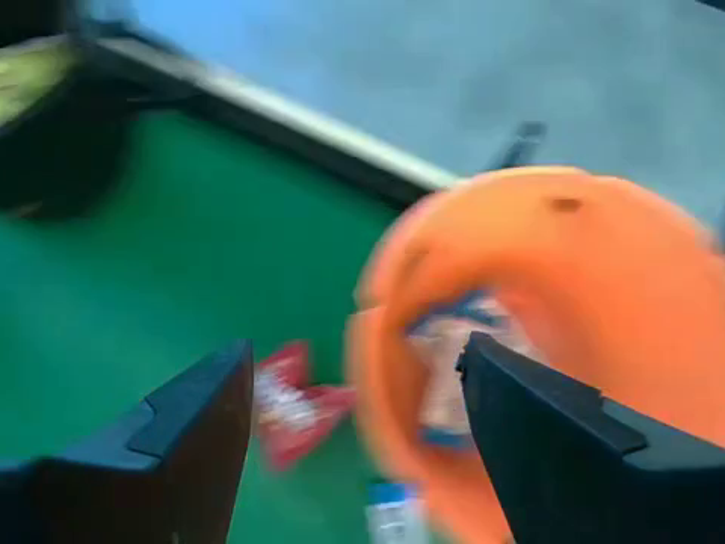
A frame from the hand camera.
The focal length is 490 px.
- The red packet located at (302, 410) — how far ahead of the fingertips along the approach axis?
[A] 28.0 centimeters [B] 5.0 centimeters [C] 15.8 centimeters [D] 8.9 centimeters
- [C] 15.8 centimeters
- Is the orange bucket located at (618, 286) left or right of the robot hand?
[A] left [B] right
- [B] right
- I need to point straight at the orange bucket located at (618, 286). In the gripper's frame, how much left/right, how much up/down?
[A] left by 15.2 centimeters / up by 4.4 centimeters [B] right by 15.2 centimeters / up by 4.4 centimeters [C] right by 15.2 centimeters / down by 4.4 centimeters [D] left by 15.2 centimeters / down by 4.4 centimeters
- [C] right by 15.2 centimeters / down by 4.4 centimeters
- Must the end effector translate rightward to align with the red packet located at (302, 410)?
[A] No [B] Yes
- [A] No
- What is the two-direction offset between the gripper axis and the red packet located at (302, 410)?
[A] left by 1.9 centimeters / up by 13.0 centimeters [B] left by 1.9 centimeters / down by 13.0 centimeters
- [B] left by 1.9 centimeters / down by 13.0 centimeters
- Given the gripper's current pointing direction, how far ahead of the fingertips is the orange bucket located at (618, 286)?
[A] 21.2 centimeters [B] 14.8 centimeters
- [B] 14.8 centimeters
